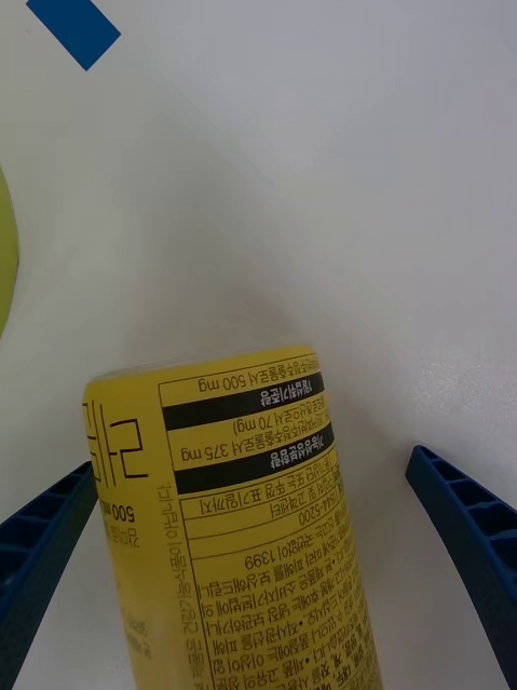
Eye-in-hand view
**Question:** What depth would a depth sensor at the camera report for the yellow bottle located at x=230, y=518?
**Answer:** ~8.6 centimetres.

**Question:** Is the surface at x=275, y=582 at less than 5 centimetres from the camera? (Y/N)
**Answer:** N.

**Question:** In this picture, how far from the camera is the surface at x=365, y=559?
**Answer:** ~14.3 centimetres.

